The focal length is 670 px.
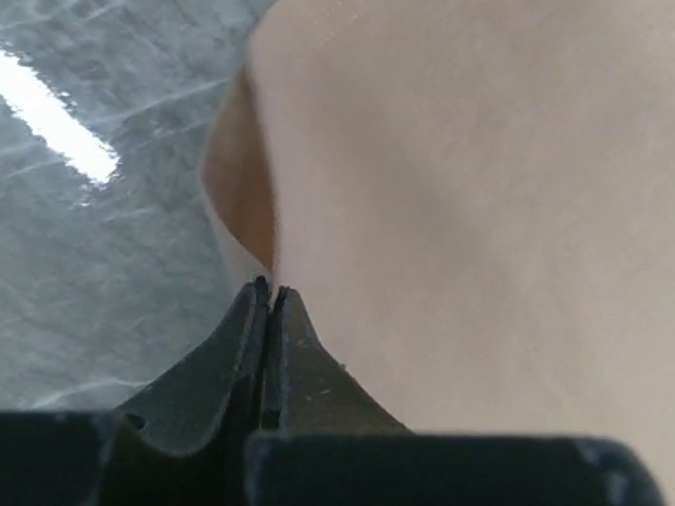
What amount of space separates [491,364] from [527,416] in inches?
1.35

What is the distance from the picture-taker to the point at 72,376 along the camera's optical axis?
0.861 feet

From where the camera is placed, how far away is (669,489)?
13.49 inches

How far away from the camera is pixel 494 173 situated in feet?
0.86

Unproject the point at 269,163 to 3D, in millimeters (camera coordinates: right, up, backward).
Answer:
(-25, 33, -245)

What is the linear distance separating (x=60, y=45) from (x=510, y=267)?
19.2 cm

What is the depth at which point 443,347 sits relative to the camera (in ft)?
0.95

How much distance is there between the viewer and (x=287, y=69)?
0.23 m

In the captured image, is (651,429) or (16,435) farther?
(651,429)

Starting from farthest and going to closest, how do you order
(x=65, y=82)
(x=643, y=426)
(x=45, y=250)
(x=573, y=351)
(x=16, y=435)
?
1. (x=643, y=426)
2. (x=573, y=351)
3. (x=45, y=250)
4. (x=65, y=82)
5. (x=16, y=435)

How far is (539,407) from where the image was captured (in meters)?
0.31

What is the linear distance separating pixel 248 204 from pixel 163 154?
36 millimetres

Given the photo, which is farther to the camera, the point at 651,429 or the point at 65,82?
the point at 651,429

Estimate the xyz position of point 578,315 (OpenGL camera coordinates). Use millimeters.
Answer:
(104, -27, -295)

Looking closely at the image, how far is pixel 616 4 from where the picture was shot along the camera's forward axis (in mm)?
249

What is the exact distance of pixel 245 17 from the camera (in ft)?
0.74

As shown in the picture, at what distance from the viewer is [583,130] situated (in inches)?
10.41

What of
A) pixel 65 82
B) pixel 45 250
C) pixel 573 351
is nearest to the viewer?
pixel 65 82

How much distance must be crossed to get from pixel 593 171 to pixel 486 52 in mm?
68

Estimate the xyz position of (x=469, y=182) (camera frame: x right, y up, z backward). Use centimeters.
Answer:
(5.1, 2.8, -26.3)

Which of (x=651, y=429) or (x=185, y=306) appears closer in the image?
(x=185, y=306)

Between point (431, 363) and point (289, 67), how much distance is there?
138 millimetres
